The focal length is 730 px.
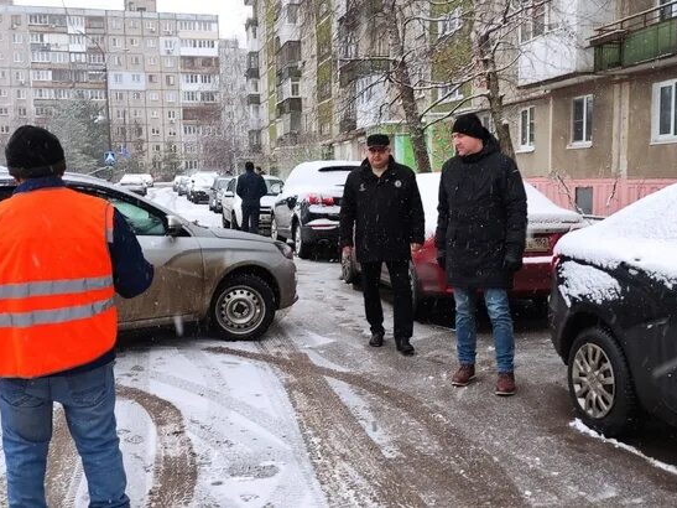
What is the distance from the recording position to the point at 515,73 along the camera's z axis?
71.5 ft

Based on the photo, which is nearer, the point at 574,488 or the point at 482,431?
the point at 574,488

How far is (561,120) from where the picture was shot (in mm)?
21485

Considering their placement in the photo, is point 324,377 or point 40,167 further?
point 324,377

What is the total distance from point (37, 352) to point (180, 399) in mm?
2502

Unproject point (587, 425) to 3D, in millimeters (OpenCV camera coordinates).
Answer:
(1493, 1029, 4397)

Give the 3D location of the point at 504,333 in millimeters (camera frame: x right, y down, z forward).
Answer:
(1126, 542, 4972)

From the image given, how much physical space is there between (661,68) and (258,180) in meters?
10.3

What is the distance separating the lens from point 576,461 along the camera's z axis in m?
3.91

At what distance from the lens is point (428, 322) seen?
7.56 m

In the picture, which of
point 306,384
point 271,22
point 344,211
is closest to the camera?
point 306,384

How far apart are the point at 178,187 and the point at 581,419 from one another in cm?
4952

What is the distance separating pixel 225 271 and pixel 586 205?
15944 mm

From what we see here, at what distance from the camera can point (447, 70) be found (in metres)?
18.1

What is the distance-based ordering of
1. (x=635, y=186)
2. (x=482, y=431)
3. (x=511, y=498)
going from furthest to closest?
(x=635, y=186) > (x=482, y=431) > (x=511, y=498)

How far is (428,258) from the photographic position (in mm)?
6985

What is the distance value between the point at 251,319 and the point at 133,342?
1.11 metres

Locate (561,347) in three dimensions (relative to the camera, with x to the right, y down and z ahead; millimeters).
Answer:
(1439, 604, 4733)

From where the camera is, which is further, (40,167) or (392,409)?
(392,409)

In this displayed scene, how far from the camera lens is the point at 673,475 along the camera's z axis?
12.2 feet

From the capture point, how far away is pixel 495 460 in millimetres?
3944

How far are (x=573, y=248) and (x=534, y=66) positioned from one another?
16.8 meters

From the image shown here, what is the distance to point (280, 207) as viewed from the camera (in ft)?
47.7
